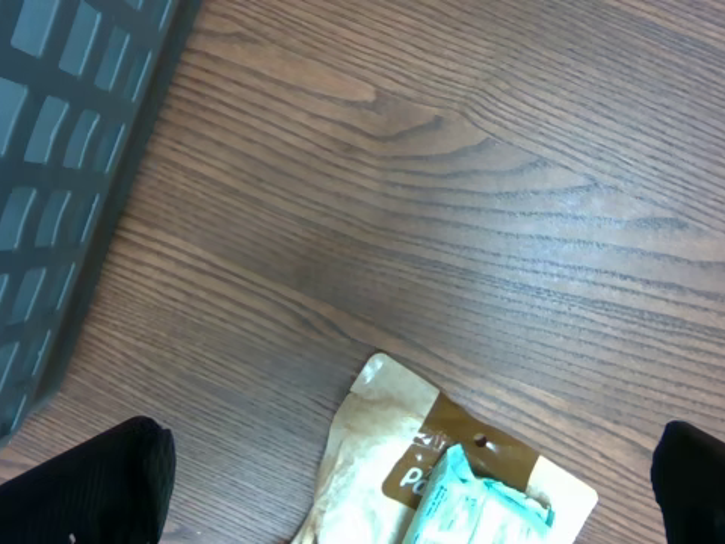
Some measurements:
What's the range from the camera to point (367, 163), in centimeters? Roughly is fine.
27 centimeters from the camera.
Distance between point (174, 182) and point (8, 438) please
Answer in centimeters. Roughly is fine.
Close to 16 centimeters.
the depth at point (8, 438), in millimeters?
That's 266 millimeters.
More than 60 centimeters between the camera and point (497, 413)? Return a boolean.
False
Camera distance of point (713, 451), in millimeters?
It's 74 millimeters away.
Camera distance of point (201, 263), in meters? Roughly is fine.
It's roughly 0.29 meters from the lens.
